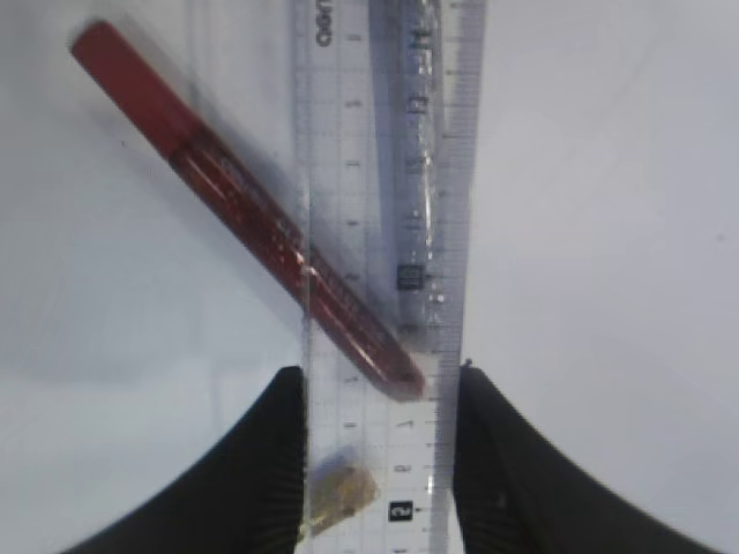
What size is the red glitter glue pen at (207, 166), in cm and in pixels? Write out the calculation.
True span ≈ 11.3 cm
Edge pixels: (83, 32), (419, 395)
Span in the image = √((419 − 83)² + (395 − 32)²) = 495 px
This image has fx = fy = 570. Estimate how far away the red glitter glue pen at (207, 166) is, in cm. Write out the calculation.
Distance from the camera = focal length × true span ÷ span in the image = 570 × 11.3 ÷ 495 = 13.0 cm
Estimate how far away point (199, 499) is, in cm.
7.3
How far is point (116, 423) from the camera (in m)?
0.170
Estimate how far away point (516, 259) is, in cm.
17.3
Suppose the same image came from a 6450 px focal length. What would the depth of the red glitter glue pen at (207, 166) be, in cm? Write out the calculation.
Distance from the camera = focal length × true span ÷ span in the image = 6450 × 11.3 ÷ 495 = 147.2 cm
